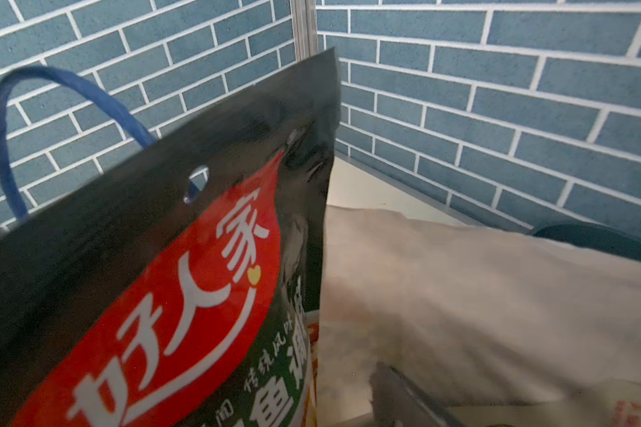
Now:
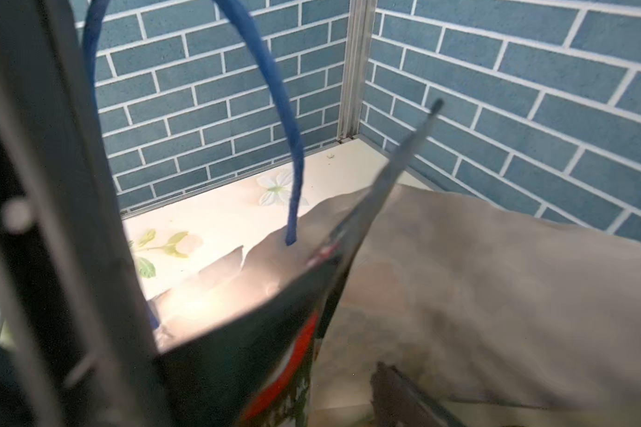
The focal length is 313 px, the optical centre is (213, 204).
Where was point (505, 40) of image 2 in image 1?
[432, 45]
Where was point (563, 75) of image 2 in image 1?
[487, 69]
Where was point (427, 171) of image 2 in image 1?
[392, 171]
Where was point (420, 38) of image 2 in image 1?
[360, 52]
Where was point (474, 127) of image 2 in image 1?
[424, 125]
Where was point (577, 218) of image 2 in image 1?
[530, 195]
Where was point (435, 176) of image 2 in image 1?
[400, 175]
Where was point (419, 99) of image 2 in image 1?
[371, 106]
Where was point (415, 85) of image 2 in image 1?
[365, 94]
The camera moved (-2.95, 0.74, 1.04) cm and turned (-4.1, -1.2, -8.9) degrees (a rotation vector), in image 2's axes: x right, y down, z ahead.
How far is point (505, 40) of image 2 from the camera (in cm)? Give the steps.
Same point in image 1: (432, 45)
Lens distortion: small, but non-square pixels can throw off triangulation
Depth ~ 38.0 cm
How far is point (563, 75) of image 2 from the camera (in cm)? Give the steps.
Same point in image 1: (487, 69)
Lens distortion: small, but non-square pixels can throw off triangulation
Depth ~ 34.2 cm
